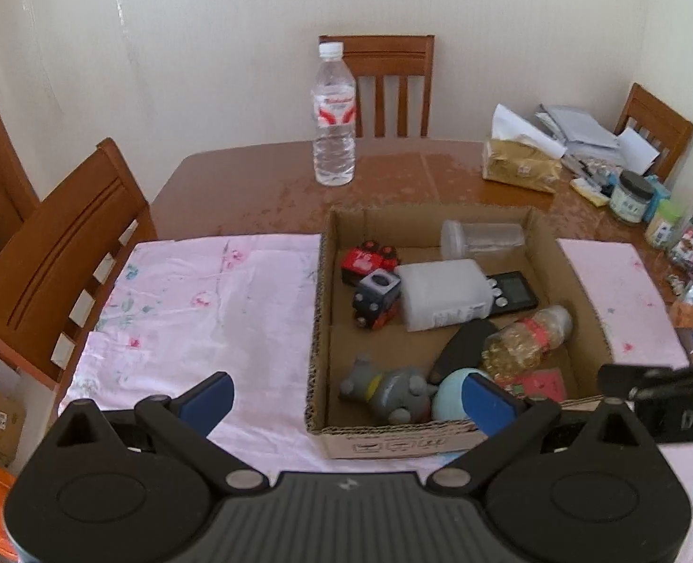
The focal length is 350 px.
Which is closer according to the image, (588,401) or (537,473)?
(537,473)

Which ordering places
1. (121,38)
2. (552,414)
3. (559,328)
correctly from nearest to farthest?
(552,414) → (559,328) → (121,38)

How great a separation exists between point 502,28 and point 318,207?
1097 mm

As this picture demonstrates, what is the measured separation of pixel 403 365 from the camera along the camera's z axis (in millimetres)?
305

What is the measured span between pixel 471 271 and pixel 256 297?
0.231 m

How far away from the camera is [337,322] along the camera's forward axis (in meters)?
0.344

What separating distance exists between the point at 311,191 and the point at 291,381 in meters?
0.318

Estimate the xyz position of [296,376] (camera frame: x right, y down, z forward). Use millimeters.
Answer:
(-47, 89, 321)

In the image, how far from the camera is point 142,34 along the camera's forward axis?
2.961 ft

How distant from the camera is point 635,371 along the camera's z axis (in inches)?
4.56

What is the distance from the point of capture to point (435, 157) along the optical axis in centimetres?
59.9

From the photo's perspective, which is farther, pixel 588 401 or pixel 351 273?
pixel 351 273

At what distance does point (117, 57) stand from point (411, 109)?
118.1 cm

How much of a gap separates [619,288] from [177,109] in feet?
4.846

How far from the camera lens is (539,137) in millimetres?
449

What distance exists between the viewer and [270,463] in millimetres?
264

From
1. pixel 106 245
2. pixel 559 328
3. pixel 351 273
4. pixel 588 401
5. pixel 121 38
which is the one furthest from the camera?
pixel 121 38

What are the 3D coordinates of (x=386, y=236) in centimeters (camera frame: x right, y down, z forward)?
(4.6, -5.3, 40.6)

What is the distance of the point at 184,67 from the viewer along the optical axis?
1.039 metres

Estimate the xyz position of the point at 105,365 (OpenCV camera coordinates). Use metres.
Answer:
(-0.276, 0.094, 0.326)

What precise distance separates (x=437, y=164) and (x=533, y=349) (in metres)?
0.417

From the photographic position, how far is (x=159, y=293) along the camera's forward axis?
397 millimetres
